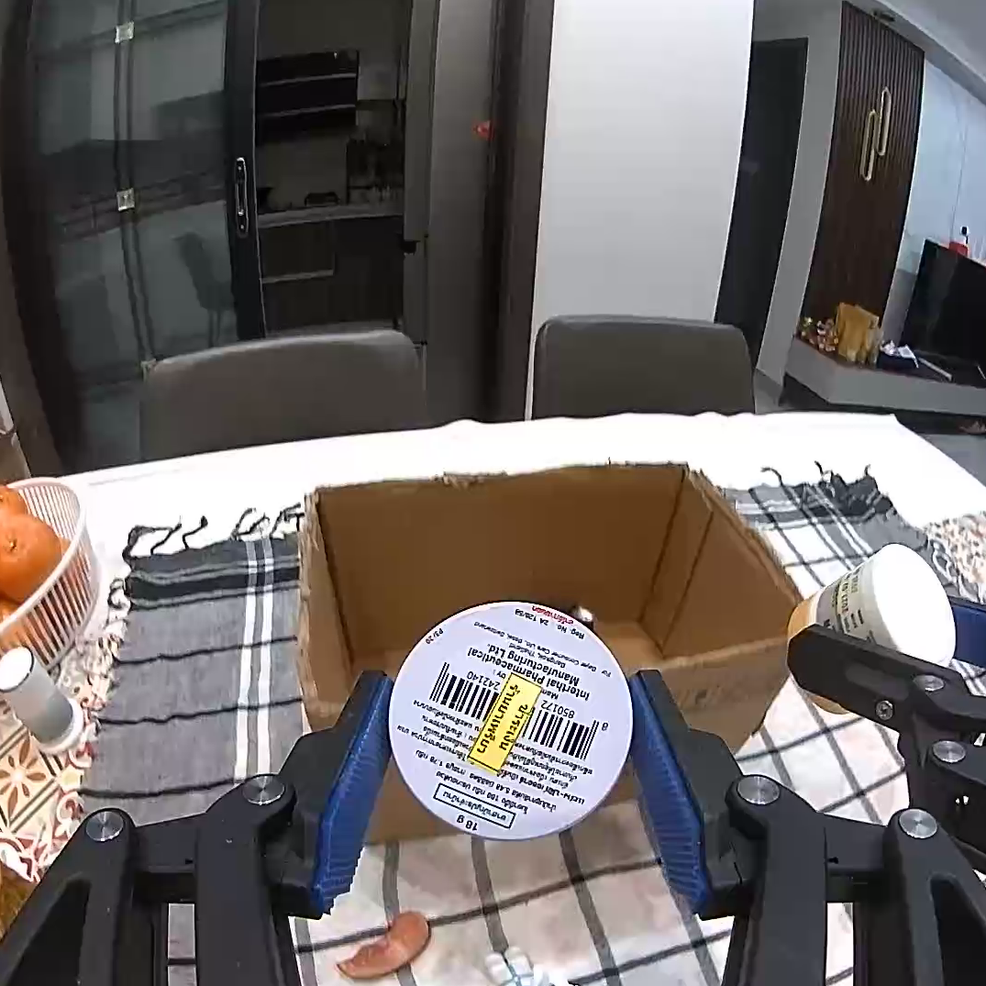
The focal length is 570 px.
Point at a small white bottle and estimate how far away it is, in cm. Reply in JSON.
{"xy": [35, 698], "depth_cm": 27.1}
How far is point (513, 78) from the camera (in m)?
1.06
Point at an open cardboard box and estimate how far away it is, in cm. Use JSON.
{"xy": [727, 560], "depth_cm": 31.4}
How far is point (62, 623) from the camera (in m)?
0.35
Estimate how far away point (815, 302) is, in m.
2.41
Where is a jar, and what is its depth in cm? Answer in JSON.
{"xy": [883, 615], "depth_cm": 12.3}
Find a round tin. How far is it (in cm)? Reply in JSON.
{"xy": [514, 721], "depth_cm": 10.5}
